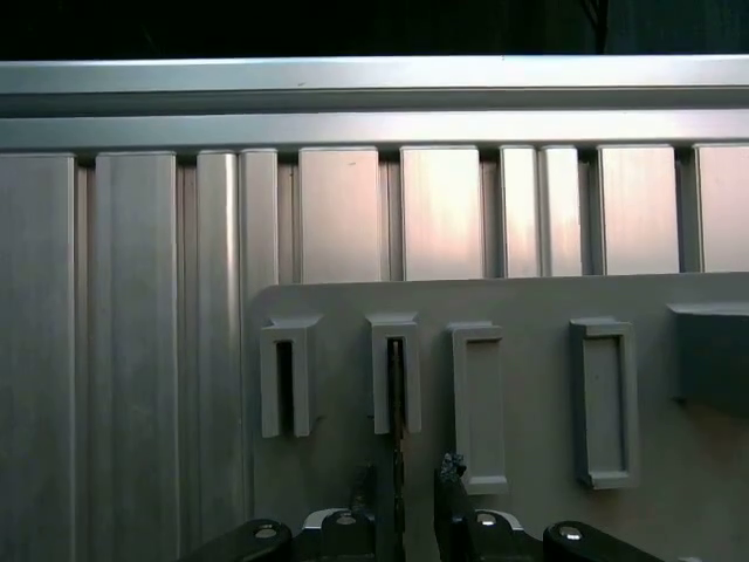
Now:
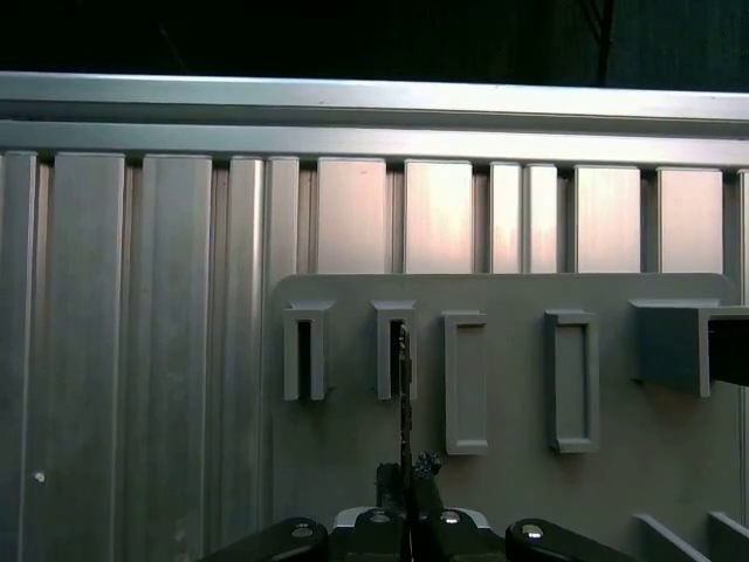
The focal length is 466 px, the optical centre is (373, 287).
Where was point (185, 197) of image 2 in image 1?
[146, 200]
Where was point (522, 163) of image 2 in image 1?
[536, 145]
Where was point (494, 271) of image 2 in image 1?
[509, 274]
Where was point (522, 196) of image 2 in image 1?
[538, 184]
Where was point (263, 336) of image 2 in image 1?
[242, 359]
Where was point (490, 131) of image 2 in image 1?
[498, 111]
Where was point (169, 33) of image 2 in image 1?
[154, 32]
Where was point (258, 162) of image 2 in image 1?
[229, 156]
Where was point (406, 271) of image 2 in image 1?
[406, 276]
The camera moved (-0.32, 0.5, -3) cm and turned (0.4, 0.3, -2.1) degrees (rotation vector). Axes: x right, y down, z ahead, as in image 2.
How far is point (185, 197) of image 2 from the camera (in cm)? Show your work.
In image 1: (146, 200)
Lens distortion: small
Corrected for the turn = (146, 200) rotated by (-0.4, -0.3, 2.1) degrees = (147, 195)
Shift in x = 147 - 185 = -38 px
Pixels from centre = 147 - 373 = -226 px
Depth = (focal length * move right - pixels from centre * move ahead) / shift = (466 * (-0.32) - (-226) * (-3)) / (-38) = (-149.12 - 678) / (-38) = -827.12 / (-38) = 21.8 cm
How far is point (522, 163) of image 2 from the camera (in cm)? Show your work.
In image 1: (536, 145)
Lens distortion: small
Corrected for the turn = (536, 145) rotated by (-0.4, -0.3, 2.1) degrees = (538, 155)
Shift in x = 538 - 522 = 16 px
Pixels from centre = 538 - 373 = 165 px
Depth = (focal length * move right - pixels from centre * move ahead) / shift = (466 * (-0.32) - 165 * (-3)) / 16 = (-149.12 - (-495)) / 16 = 345.88 / 16 = 21.6 cm
